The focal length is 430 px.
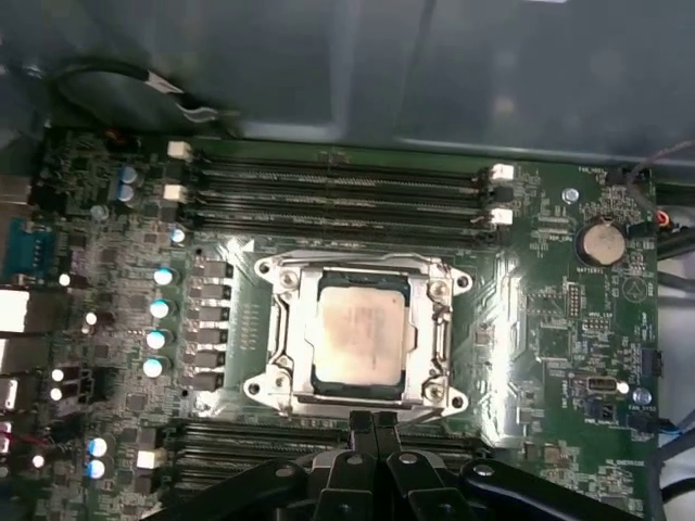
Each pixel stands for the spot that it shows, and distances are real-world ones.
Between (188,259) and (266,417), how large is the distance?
0.082 meters

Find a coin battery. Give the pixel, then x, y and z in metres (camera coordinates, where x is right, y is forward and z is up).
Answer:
(601, 240), at (0.122, 0.203, 0.012)

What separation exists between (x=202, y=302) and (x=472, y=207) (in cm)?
13.5

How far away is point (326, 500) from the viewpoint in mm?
89

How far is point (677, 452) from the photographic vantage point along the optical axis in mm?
178

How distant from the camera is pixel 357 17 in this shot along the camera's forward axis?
0.404ft

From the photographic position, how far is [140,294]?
20.1 cm

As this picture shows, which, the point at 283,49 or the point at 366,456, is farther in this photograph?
the point at 283,49

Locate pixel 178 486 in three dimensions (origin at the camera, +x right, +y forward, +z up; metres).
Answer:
(-0.074, 0.189, -0.098)

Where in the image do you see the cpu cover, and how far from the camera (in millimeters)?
[434, 325], 197 millimeters

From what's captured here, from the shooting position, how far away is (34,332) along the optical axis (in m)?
0.185

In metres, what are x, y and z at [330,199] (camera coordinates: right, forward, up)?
(-0.007, 0.208, 0.032)

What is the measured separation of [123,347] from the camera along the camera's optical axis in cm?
19.8

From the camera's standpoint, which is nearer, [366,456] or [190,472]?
[366,456]

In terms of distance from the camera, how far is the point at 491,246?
20.7cm

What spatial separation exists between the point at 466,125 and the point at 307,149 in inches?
2.95

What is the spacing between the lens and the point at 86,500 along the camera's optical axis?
0.191m

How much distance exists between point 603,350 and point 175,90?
223 mm

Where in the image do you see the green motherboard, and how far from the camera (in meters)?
(543, 315), 0.204 meters

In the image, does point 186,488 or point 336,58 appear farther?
point 186,488
